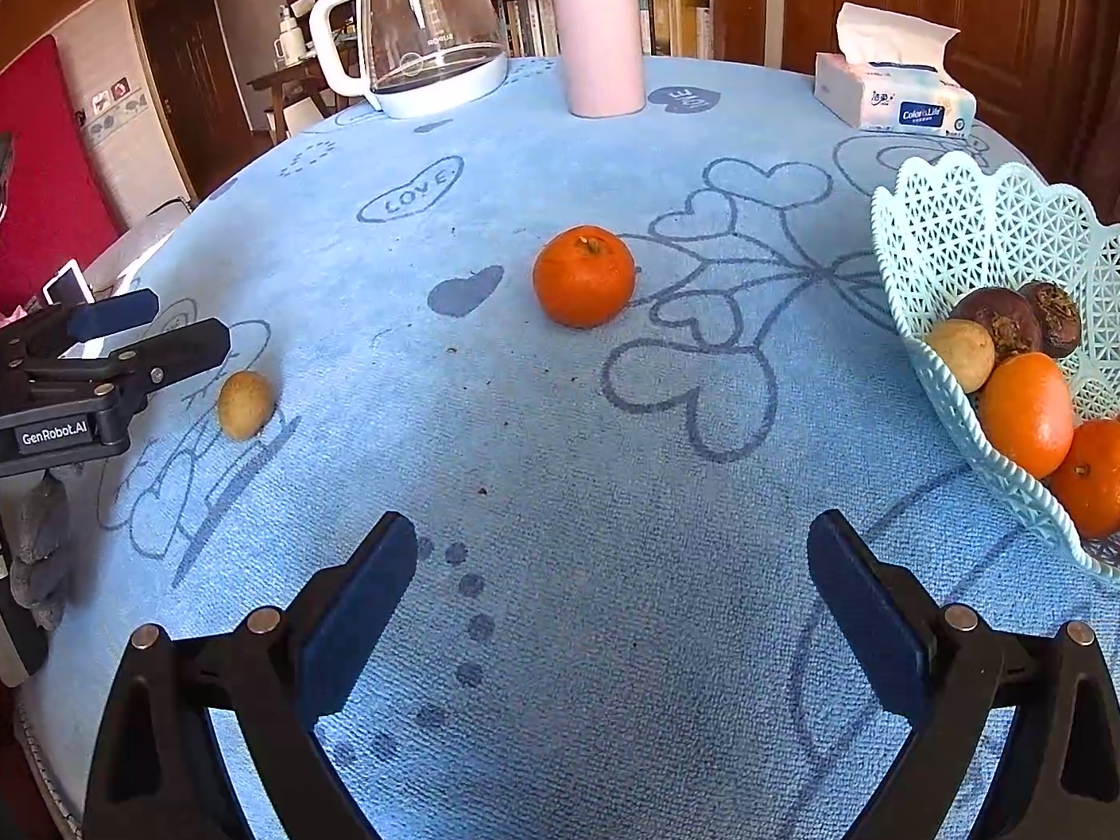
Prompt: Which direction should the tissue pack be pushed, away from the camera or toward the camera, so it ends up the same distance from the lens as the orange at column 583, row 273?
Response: toward the camera

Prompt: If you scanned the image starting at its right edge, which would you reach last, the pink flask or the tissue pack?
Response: the pink flask

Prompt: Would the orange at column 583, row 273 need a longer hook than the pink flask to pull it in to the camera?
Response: no

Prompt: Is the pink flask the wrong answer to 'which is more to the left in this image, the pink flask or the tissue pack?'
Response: no

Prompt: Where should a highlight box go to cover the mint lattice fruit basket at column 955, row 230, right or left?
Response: right

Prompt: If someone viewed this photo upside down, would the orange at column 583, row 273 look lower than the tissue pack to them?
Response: no

